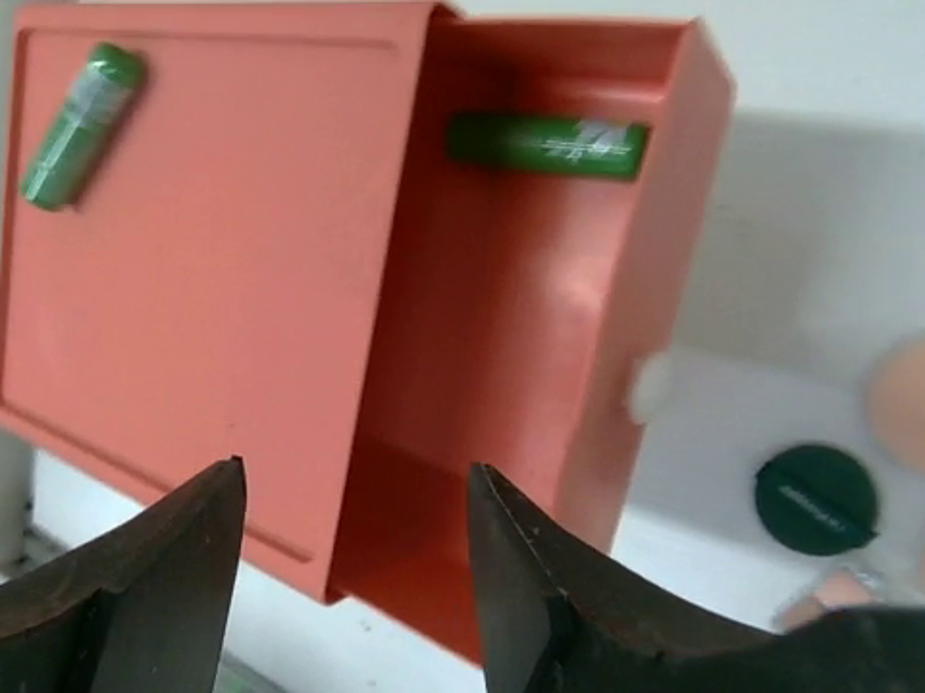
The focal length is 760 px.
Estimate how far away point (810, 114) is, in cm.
34.4
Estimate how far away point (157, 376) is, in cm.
27.9
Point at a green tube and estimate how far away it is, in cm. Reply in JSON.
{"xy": [114, 72], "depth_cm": 26.8}
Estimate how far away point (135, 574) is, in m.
0.088
